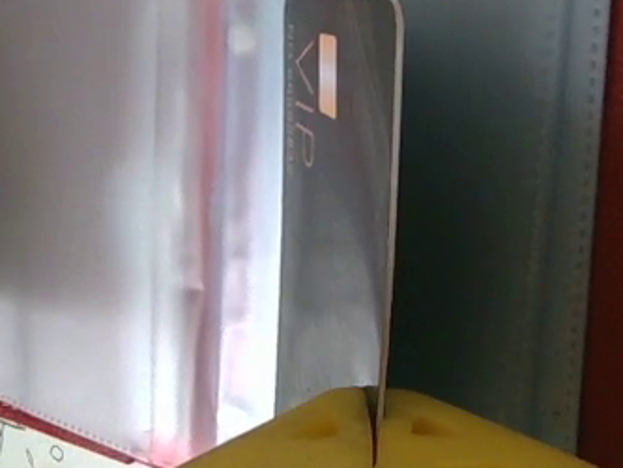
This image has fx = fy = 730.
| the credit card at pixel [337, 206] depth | 0.101 metres |
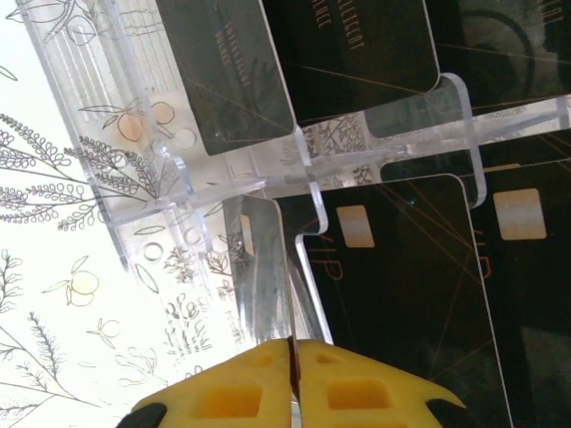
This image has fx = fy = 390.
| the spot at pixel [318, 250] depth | 0.107 metres |
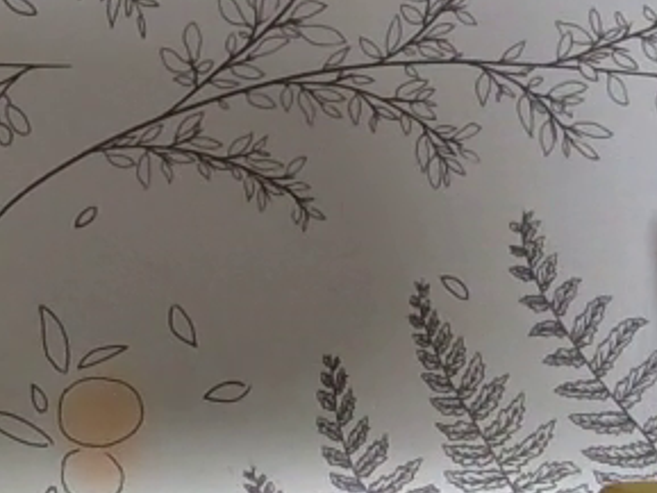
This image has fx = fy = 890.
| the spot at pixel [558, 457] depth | 0.148 metres |
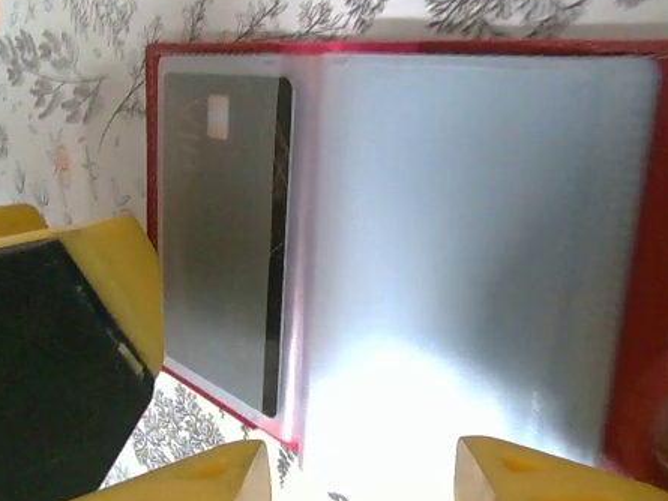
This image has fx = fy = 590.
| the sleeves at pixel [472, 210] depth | 0.109 metres |
